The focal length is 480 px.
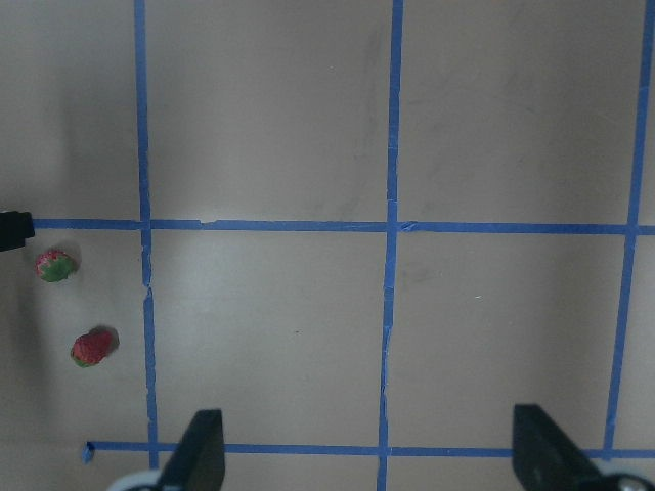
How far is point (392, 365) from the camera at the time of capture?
1.602 feet

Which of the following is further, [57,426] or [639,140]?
[57,426]

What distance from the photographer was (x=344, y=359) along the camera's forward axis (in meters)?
0.488

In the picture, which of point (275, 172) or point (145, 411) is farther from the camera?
point (145, 411)

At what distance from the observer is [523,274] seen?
47.5 centimetres

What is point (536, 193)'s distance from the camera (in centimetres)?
46.5

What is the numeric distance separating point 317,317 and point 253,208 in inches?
5.04

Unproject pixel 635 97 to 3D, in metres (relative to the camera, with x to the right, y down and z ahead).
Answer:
(0.293, -0.144, 0.452)

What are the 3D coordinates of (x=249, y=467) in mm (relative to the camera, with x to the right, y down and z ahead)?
(-85, 235, 505)

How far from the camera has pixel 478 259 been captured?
0.473 m

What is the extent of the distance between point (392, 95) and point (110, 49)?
0.274 meters

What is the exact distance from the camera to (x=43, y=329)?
1.601ft

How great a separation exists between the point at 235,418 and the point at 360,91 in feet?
1.167

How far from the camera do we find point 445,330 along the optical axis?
48.3 centimetres

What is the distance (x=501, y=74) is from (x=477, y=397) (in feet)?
1.060

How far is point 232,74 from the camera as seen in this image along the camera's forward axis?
1.493ft

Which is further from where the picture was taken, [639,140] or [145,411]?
[145,411]

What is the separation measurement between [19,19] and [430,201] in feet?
1.417

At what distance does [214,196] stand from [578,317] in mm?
385

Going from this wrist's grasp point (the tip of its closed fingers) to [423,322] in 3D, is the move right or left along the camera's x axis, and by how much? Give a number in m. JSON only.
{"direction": "right", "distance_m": 0.084}

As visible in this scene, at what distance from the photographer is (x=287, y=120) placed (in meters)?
0.460

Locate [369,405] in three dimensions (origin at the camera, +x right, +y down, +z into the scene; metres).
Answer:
(0.043, 0.164, 0.494)

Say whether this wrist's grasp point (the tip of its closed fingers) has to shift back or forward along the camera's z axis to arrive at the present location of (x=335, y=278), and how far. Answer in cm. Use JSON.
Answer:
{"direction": "forward", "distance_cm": 31.8}

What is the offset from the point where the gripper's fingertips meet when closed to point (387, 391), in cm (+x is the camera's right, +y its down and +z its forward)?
(4.8, 9.1, 33.1)

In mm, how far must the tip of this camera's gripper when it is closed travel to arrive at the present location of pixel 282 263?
324
